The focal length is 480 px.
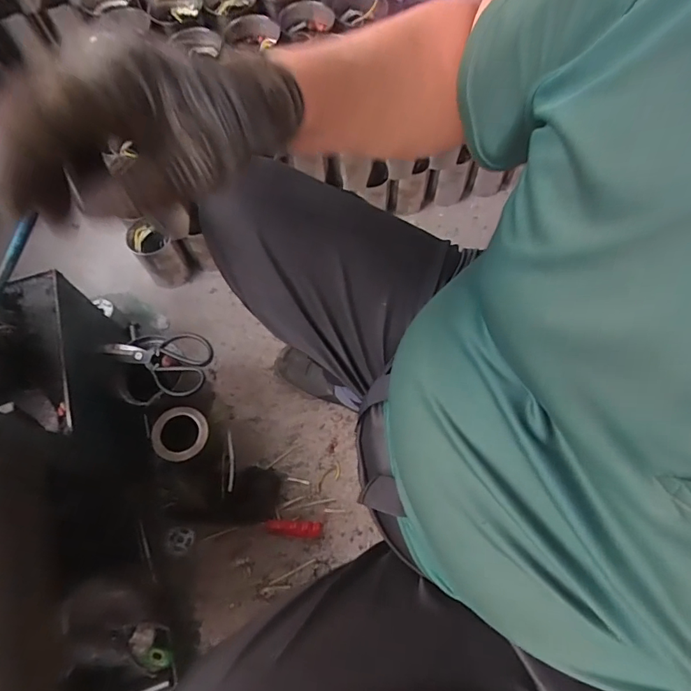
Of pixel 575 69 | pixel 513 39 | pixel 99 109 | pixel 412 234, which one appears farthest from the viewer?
pixel 412 234

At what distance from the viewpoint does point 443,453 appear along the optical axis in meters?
0.342

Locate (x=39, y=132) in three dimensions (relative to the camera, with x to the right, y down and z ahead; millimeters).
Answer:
(-131, -91, 204)

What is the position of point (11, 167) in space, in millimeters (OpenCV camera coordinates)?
(-146, -78, 210)

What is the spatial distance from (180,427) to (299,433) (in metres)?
0.226

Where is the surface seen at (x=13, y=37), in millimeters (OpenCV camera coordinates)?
(-869, -805, 1255)

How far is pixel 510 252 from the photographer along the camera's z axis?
28.4 cm

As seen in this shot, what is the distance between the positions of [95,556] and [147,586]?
9.4 cm

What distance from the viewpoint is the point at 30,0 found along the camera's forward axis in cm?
119.4

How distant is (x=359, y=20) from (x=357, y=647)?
0.897m

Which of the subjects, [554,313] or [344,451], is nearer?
[554,313]

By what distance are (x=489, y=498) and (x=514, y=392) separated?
7.3 centimetres

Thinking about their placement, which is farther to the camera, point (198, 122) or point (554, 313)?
point (554, 313)

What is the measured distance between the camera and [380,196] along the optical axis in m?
0.994

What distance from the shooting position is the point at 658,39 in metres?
0.200

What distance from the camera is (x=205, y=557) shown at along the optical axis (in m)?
0.800

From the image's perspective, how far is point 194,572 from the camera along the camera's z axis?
78.2cm

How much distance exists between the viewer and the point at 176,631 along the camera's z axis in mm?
737

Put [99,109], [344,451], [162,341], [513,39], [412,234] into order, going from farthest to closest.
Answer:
[344,451]
[162,341]
[412,234]
[513,39]
[99,109]

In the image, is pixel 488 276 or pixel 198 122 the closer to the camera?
pixel 198 122

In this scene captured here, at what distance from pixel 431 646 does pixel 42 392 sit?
59.0cm

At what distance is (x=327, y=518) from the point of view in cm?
84.1

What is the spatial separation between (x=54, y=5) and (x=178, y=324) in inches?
36.26
